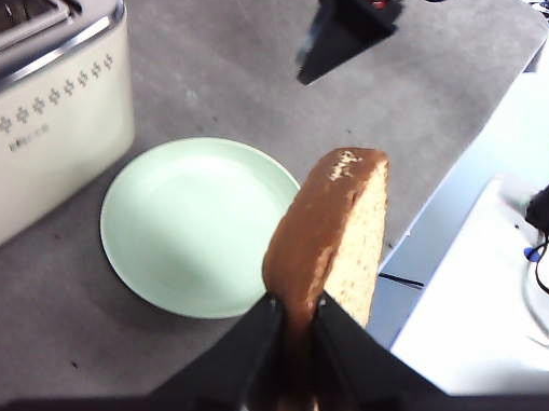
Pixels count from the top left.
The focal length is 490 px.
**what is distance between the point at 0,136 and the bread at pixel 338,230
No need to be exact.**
Estimated: 31 centimetres.

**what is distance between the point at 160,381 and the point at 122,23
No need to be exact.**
Estimated: 29 centimetres.

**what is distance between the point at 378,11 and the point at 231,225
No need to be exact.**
Estimated: 24 centimetres.

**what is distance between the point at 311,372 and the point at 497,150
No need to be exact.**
Estimated: 186 centimetres.

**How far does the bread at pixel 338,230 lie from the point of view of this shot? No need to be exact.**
Close to 12 centimetres.

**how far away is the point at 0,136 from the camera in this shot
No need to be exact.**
About 35 centimetres.

